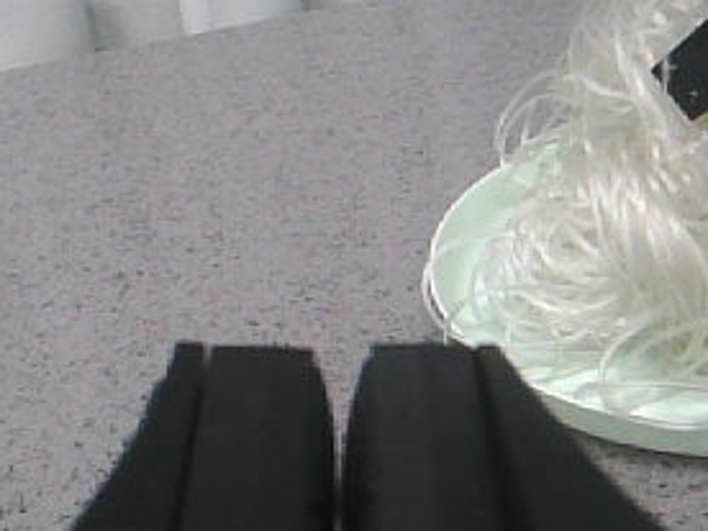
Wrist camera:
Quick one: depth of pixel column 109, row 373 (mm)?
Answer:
452 mm.
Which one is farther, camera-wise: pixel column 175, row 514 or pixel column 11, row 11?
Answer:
I'd go with pixel column 11, row 11.
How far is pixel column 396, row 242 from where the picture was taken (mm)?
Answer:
497 mm from the camera.
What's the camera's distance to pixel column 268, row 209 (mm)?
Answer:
Approximately 534 mm.
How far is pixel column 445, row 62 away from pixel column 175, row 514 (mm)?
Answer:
I get 562 mm.
